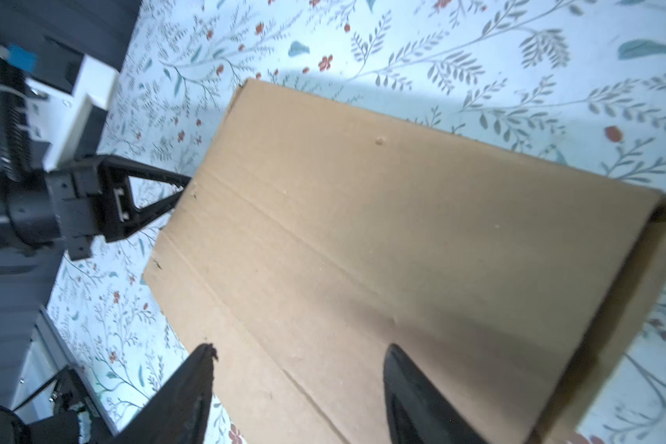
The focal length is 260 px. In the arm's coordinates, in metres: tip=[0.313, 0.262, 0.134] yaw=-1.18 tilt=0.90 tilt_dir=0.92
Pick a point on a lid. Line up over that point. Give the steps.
Lid: at (363, 243)
Where the gripper would land: (358, 331)
Offset right in the image: about 0.006 m
Offset up in the image: about 0.046 m
Image right, in the arm's axes = (cos(yaw), sin(yaw)) = (cos(-1.18), sin(-1.18)) = (0.381, -0.925)
Image up, in the arm's axes = (-sin(yaw), cos(yaw)) = (0.925, 0.381)
Move = offset right * image right + offset up * image up = 0.006 * (0.381, -0.925) + 0.046 * (0.925, 0.381) = (0.045, 0.012) m
New position = tip + move = (0.313, 0.262) + (0.045, 0.012) = (0.358, 0.274) m
Length of the move = sqrt(0.045^2 + 0.012^2) = 0.047 m
Lined up already (within 0.02 m)? 0.047 >= 0.02, so no
